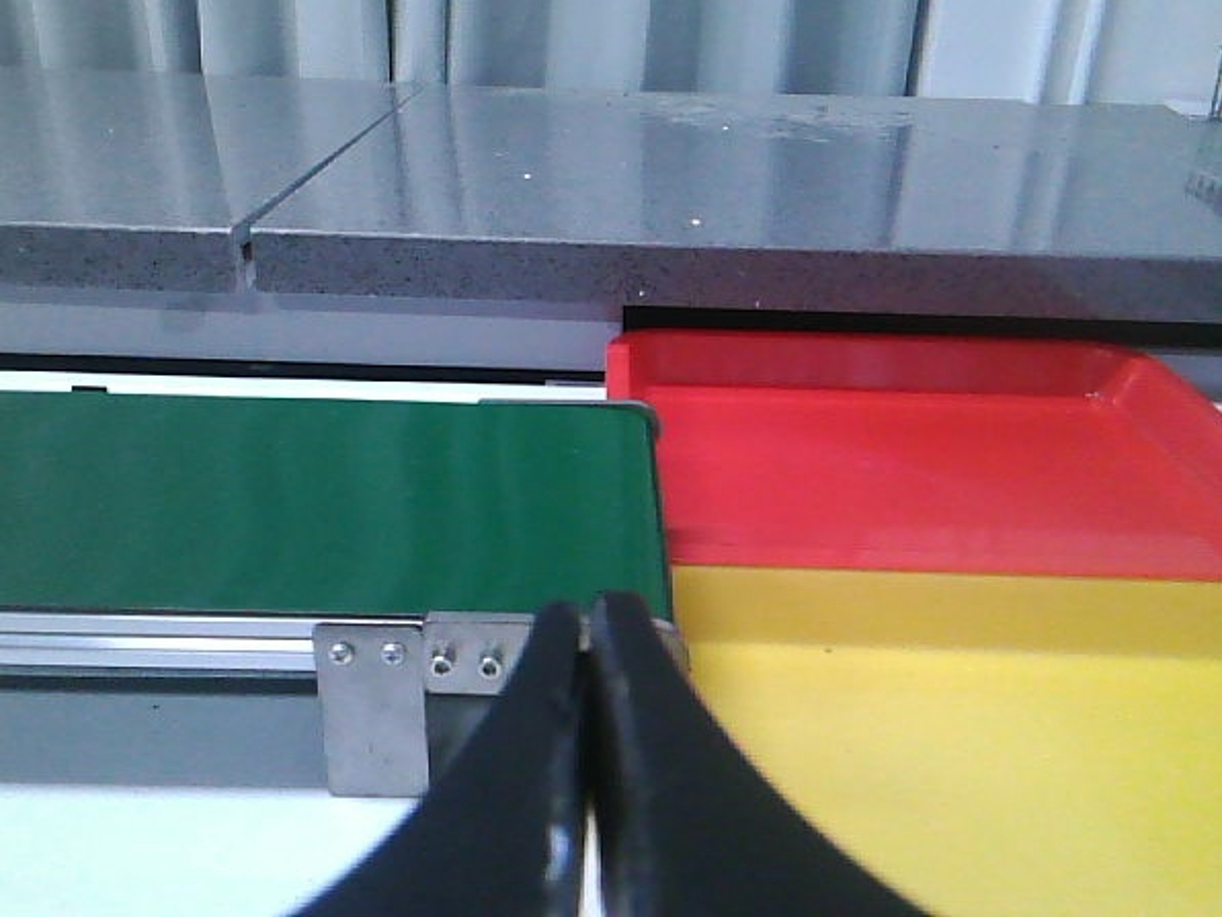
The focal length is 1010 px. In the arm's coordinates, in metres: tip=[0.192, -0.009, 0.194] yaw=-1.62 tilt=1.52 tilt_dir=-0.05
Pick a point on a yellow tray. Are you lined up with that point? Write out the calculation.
Yellow tray: at (960, 753)
Going straight down, the gripper lands: below the picture
Gap right in the picture ≈ 0.123 m
Gap up in the picture ≈ 0.181 m
Picture right, in the arm's axes = (cos(yaw), sin(yaw)) = (cos(-1.62), sin(-1.62)) = (-0.049, -0.999)
Picture up, in the arm's axes = (-sin(yaw), cos(yaw)) = (0.999, -0.049)
Move = gap right * picture right + gap up * picture up = 0.123 * (-0.049, -0.999) + 0.181 * (0.999, -0.049) = (0.175, -0.132) m
Goal = tip + move = (0.192, -0.009) + (0.175, -0.132) = (0.367, -0.141) m
Length of the move = sqrt(0.175^2 + (-0.132)^2) = 0.219 m
Lined up (within 0.02 m)? 0.219 >= 0.02, so no
